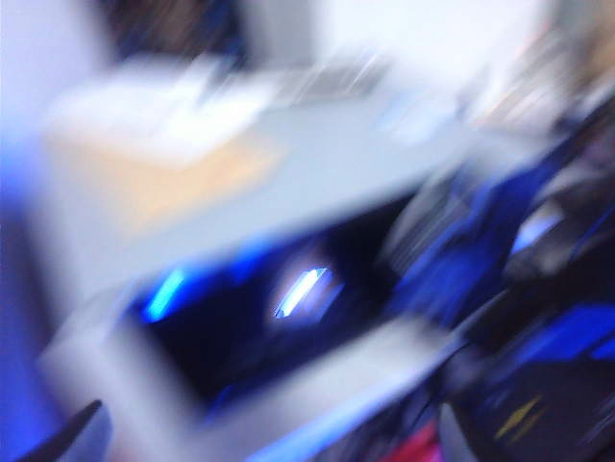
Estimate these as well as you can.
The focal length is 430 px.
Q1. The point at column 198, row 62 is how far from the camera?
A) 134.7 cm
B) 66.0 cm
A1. B)

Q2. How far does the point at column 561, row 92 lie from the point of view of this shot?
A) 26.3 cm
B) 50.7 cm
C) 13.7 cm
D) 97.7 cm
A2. D)

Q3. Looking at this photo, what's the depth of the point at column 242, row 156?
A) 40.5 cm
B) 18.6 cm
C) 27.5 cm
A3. A)

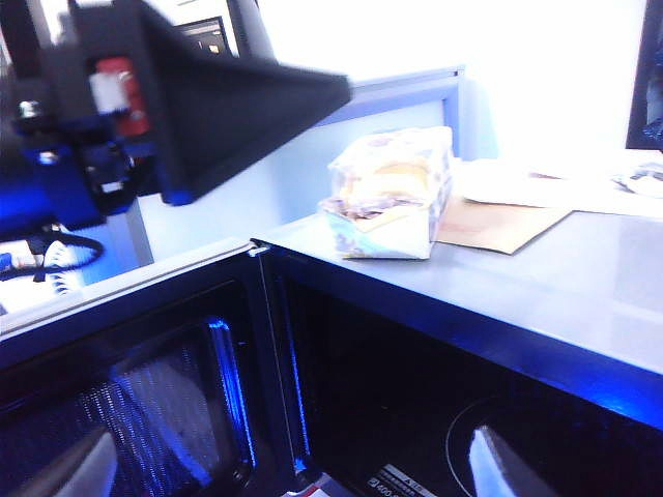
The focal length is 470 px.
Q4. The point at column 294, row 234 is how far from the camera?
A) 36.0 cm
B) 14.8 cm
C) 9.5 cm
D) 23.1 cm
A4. A)

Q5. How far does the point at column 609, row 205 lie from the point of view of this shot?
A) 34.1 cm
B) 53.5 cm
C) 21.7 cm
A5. A)

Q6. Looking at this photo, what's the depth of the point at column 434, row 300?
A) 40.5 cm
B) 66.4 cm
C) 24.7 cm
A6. C)

